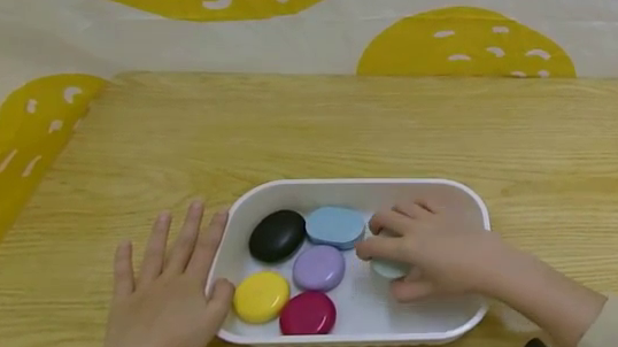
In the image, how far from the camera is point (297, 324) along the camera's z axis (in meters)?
0.53

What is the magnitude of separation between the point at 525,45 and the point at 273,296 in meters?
0.42

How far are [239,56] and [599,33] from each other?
1.534 ft

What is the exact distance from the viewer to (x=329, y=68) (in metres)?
0.73

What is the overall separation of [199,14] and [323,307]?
39.7cm

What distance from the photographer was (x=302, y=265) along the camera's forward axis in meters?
0.56

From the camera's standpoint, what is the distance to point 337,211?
581mm

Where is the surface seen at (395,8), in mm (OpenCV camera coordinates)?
(96, -216, 612)

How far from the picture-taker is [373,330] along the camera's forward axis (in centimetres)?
51.6

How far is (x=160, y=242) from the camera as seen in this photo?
0.53 meters

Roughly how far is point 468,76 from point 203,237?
394 millimetres

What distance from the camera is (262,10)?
0.65 metres

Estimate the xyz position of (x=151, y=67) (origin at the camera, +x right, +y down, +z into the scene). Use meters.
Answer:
(-0.202, -0.159, 0.772)

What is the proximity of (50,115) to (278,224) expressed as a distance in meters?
0.28

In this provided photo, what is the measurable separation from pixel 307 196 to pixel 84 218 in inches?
9.23

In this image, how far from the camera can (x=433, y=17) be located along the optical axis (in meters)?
0.61

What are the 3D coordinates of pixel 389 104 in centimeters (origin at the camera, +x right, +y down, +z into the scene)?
(10.1, -9.8, 69.8)

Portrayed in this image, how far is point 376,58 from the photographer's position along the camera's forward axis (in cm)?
70.0
